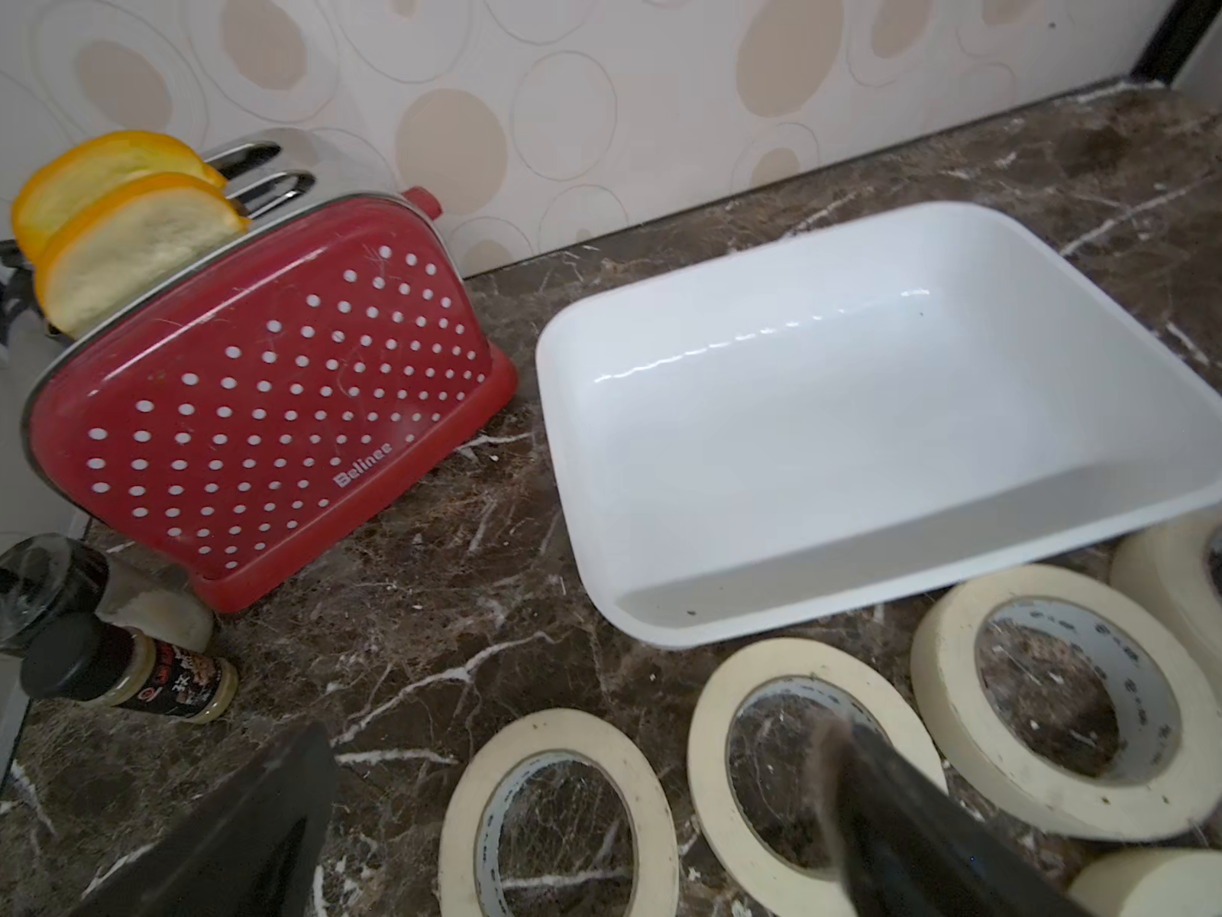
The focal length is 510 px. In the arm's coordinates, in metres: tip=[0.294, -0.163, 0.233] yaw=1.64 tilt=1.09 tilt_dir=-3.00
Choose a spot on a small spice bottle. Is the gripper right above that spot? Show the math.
Small spice bottle: pixel (89, 660)
Going straight down, the gripper lands at: (630, 808)
Error right in the image ≈ -0.269 m
Error up in the image ≈ 0.060 m
Image right, in the arm's axes = (cos(yaw), sin(yaw)) = (cos(1.64), sin(1.64)) = (-0.069, 0.998)
Image up, in the arm's axes = (-sin(yaw), cos(yaw)) = (-0.998, -0.069)
Move = error right × image right + error up × image up = -0.269 × (-0.069, 0.998) + 0.060 × (-0.998, -0.069) = (-0.041, -0.273) m
Target = tip + move = (0.294, -0.163) + (-0.041, -0.273) = (0.253, -0.436) m
Distance to move = √((-0.041)² + (-0.273)²) = 0.276 m
Lined up (within 0.02 m)? 0.276 ≥ 0.02, so no
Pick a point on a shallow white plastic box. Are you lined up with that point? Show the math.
Shallow white plastic box: pixel (864, 412)
Going straight down, the gripper lands at: (630, 808)
Error right in the image ≈ 0.184 m
Error up in the image ≈ 0.229 m
Image right, in the arm's axes = (cos(yaw), sin(yaw)) = (cos(1.64), sin(1.64)) = (-0.069, 0.998)
Image up, in the arm's axes = (-sin(yaw), cos(yaw)) = (-0.998, -0.069)
Move = error right × image right + error up × image up = 0.184 × (-0.069, 0.998) + 0.229 × (-0.998, -0.069) = (-0.241, 0.168) m
Target = tip + move = (0.294, -0.163) + (-0.241, 0.168) = (0.053, 0.005) m
Distance to move = √((-0.241)² + 0.168²) = 0.294 m
Lined up (within 0.02 m)? 0.294 ≥ 0.02, so no
